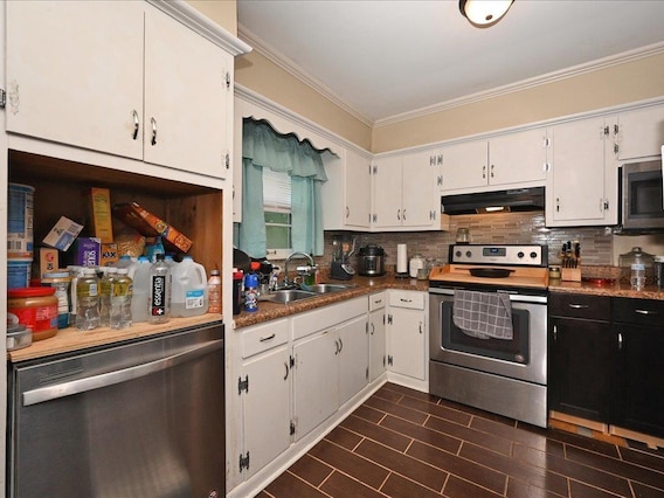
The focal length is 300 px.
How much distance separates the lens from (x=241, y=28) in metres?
2.05

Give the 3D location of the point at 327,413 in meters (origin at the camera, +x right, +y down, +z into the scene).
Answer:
(-0.02, 1.10, 2.02)

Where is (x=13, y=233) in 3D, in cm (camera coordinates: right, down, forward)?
(-104, -5, 101)

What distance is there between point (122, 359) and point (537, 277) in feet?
8.70

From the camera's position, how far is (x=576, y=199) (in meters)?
2.28

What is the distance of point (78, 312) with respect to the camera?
3.74 feet

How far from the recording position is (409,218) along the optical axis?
3021 mm

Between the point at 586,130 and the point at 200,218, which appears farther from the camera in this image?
the point at 586,130

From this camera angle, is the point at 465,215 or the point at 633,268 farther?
the point at 465,215

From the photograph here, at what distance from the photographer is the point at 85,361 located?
0.98 metres

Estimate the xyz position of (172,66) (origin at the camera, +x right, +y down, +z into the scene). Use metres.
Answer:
(-0.63, -0.73, 1.22)

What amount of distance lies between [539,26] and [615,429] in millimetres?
2688

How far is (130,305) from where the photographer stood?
4.02 feet

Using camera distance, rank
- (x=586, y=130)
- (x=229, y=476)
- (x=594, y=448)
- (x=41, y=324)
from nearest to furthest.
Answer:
(x=41, y=324)
(x=229, y=476)
(x=594, y=448)
(x=586, y=130)

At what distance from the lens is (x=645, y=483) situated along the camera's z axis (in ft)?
5.05

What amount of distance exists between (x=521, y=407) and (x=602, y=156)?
1.94 m

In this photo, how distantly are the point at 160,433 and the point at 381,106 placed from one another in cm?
321

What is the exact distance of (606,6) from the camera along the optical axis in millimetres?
1790

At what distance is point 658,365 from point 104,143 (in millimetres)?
2995

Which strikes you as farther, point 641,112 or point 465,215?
point 465,215

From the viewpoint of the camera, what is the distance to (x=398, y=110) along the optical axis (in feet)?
10.7

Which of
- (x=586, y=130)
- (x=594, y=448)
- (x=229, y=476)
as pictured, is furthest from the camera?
(x=586, y=130)

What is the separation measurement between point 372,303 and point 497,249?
1.19 metres
